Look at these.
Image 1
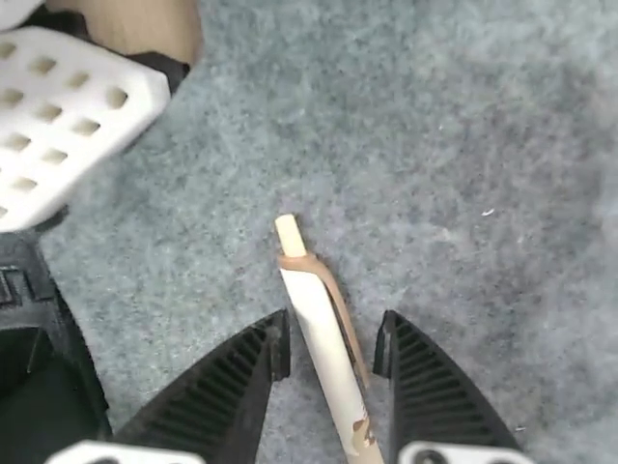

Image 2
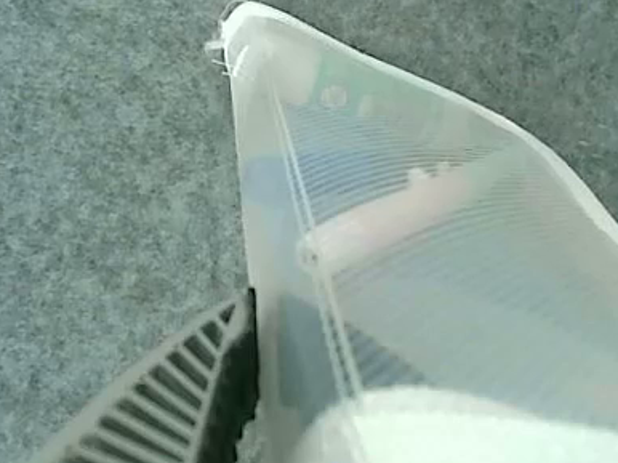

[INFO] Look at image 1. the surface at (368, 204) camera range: 12.3 cm
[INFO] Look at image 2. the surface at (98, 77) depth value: 25.0 cm
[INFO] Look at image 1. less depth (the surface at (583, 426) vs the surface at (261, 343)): The surface at (261, 343)
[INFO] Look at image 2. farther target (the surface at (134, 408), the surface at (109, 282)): The surface at (109, 282)
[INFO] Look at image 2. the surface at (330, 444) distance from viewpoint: 9.2 cm
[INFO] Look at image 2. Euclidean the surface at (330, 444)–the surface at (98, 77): 19.2 cm
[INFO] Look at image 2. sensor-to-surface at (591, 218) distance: 28.4 cm
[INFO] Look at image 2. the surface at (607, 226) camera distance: 28.5 cm
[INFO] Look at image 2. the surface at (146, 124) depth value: 25.4 cm
